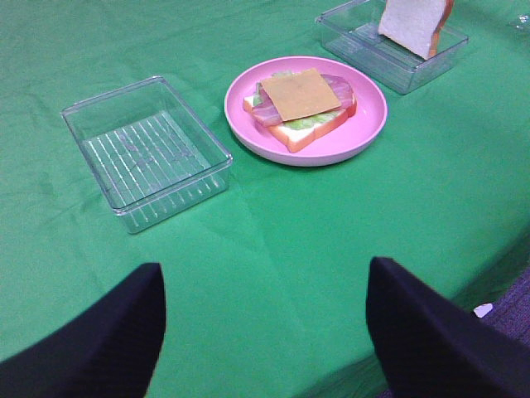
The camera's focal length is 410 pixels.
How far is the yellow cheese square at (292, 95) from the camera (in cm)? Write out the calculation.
Actual size ≈ 8.1 cm
Edge pixels: (271, 100), (330, 87)
Size in pixels = √((330 - 271)² + (100 - 87)²) = 60 px
Distance from the camera = focal length · actual size / size in pixels = 410 · 8.1 / 60 = 55.4 cm
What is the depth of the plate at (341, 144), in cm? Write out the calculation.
Actual size ≈ 20.8 cm
Edge pixels: (224, 111), (387, 111)
Size in pixels = 387 - 224 = 163 px
Distance from the camera = focal length · actual size / size in pixels = 410 · 20.8 / 163 = 52.3 cm
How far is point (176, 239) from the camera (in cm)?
43.0
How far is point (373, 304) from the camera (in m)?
0.115
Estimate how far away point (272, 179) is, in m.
0.485
